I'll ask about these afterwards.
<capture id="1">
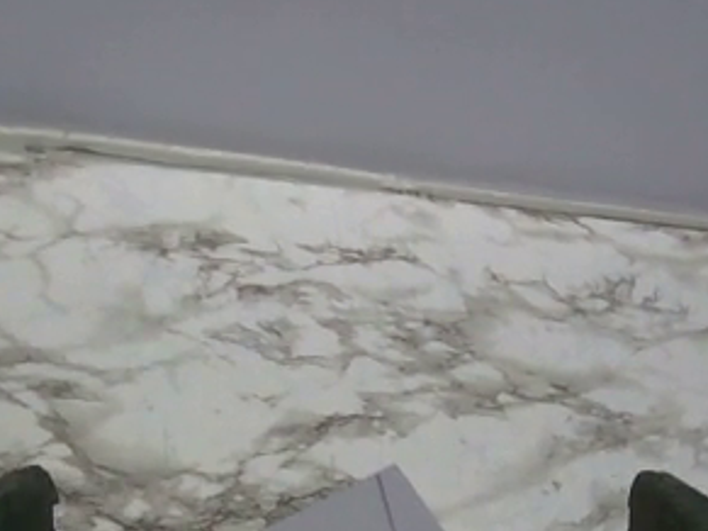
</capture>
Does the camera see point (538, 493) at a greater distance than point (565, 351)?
No

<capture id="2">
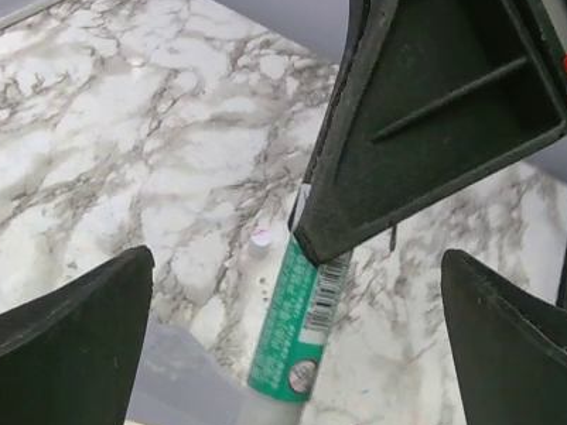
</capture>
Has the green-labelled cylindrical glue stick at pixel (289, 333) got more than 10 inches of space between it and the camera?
No

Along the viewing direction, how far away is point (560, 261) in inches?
About 24.7 inches

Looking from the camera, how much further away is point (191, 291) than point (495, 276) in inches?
About 15.2 inches

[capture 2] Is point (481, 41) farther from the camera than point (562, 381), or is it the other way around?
Point (481, 41)

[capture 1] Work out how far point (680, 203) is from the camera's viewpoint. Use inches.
About 37.7 inches

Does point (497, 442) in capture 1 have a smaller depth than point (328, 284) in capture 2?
No

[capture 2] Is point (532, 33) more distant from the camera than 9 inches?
No

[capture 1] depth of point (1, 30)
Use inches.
About 28.0 inches

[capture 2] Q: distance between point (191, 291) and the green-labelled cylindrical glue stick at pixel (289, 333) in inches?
About 14.2 inches

